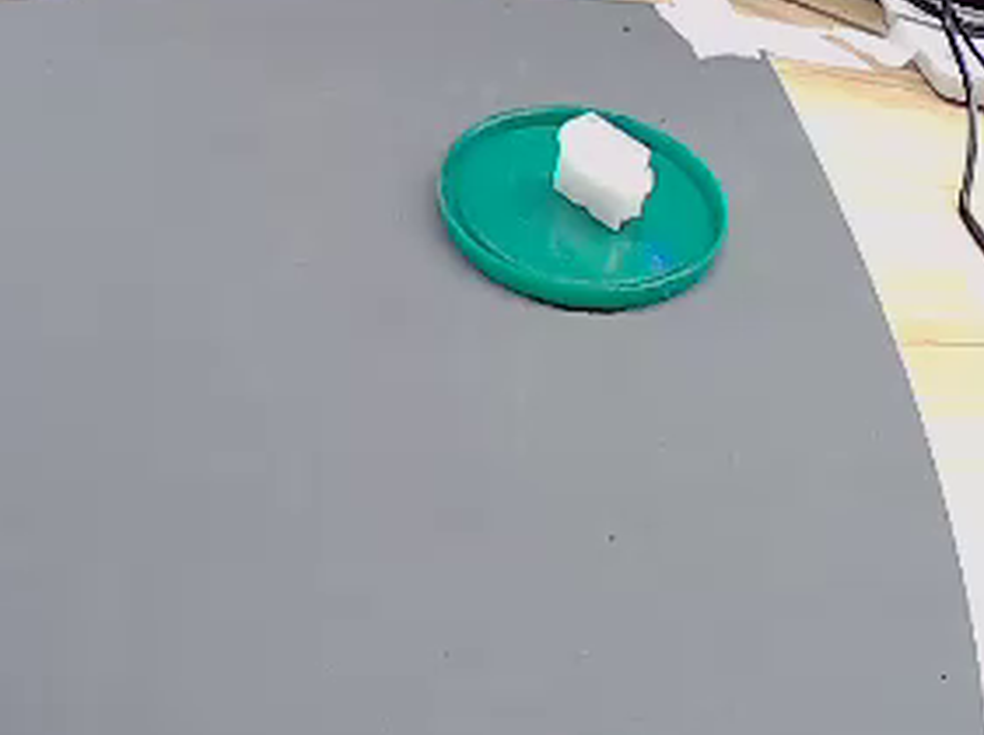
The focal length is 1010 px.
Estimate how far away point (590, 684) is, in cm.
18.6
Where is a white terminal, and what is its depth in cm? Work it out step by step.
Location: (600, 169)
Edge pixels: (557, 140), (645, 198)
Size in the image = sqrt((645 - 557)^2 + (198 - 140)^2) = 105 px
Physical size ≈ 3.0 cm
Distance = focal length * physical size / size in the image = 1010 * 3.0 / 105 = 28.9 cm
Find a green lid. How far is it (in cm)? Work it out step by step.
Location: (520, 229)
Edge pixels: (443, 182), (722, 232)
Size in the image = sqrt((722 - 443)^2 + (232 - 182)^2) = 283 px
Physical size ≈ 8.5 cm
Distance = focal length * physical size / size in the image = 1010 * 8.5 / 283 = 30.3 cm
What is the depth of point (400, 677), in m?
0.19
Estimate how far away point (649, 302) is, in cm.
26.3
